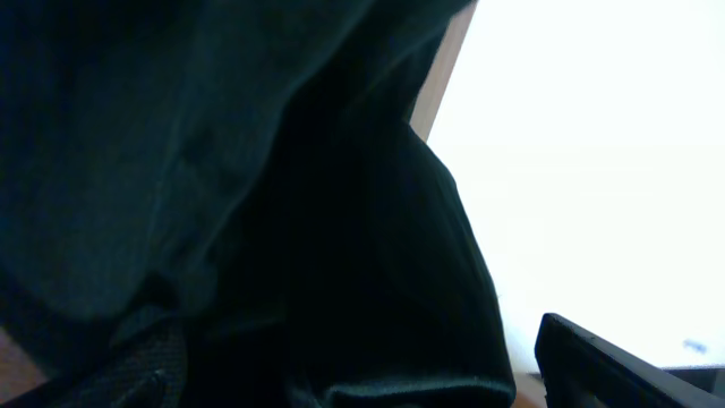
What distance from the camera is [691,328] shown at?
0.362 meters

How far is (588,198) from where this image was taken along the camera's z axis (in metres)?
0.322

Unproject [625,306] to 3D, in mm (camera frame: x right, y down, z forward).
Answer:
(283, 110, 394)

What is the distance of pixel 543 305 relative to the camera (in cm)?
47.3

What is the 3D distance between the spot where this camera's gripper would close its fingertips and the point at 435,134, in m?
0.304

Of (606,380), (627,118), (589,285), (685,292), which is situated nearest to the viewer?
(606,380)

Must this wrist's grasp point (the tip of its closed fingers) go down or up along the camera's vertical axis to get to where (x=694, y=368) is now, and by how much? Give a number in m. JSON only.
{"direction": "down", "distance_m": 0.142}

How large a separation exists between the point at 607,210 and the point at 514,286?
0.187m

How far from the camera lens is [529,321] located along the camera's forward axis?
513 millimetres

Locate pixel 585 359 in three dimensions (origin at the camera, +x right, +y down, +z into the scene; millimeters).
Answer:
(45, 32, 75)

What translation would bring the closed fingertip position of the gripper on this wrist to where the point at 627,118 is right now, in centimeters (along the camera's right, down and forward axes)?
(18.7, -9.5, 16.2)

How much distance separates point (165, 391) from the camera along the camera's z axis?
0.086m

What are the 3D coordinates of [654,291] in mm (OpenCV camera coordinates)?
(285, 85, 357)

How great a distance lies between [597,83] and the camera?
0.253 m

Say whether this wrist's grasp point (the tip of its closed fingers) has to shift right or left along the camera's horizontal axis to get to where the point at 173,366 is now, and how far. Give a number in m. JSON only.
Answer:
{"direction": "left", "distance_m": 0.045}

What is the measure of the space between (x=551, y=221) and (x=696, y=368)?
0.231m

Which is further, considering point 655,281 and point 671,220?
point 655,281

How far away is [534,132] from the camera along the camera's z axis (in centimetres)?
30.5

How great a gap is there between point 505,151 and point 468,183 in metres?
0.066

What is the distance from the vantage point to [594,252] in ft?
1.199

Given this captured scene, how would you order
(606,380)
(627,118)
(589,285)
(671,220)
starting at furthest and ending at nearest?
(589,285) → (671,220) → (627,118) → (606,380)

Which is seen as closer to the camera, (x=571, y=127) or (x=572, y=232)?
(x=571, y=127)

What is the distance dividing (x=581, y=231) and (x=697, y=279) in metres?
0.097

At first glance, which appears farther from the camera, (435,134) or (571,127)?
(435,134)

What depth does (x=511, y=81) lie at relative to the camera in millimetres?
284

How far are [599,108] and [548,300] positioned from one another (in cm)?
28.1

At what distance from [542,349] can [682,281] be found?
1.118ft
